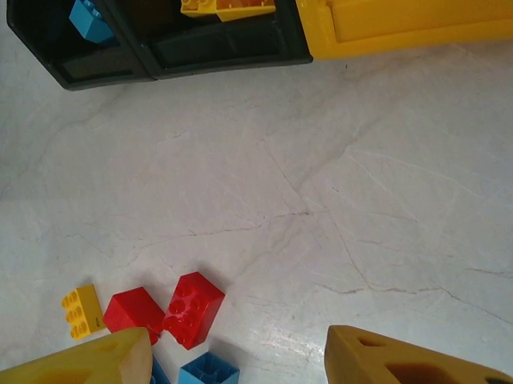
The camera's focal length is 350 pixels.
**Question:** Is it wrong to say that the yellow lego at 84,316 sits left of the small blue plastic brick at 209,380 from the camera's point of view?
**Answer:** No.

**Question:** If the photo is revealed on screen with an upward wipe, which of the small blue plastic brick at 209,380 or the yellow lego at 84,316 shows up first?
**Answer:** The small blue plastic brick.

**Question:** From the camera's view, which side of the yellow lego at 84,316 faces away from the small blue plastic brick at 209,380, left or right, so a sideways reach there won't hit the small blue plastic brick at 209,380?
**Answer:** Left.

